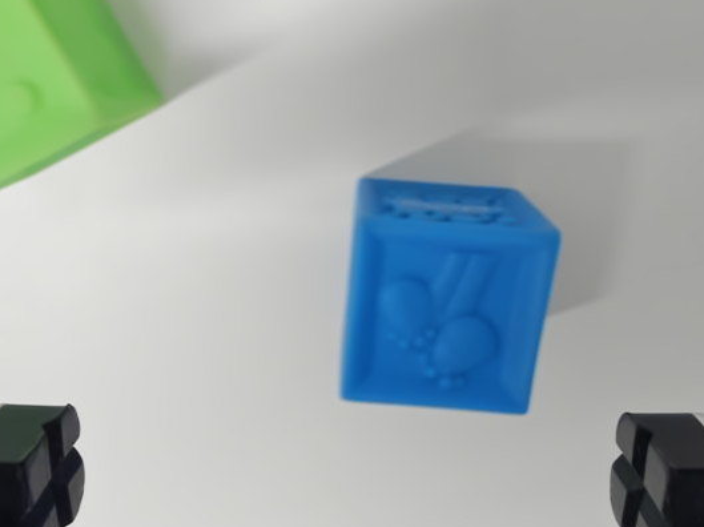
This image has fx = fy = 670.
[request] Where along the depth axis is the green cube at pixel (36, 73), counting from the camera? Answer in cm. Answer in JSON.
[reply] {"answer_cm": 16.6}
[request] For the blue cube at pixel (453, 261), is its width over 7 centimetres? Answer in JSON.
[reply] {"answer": false}
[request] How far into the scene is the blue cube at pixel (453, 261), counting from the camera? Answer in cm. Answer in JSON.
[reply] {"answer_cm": 18.3}
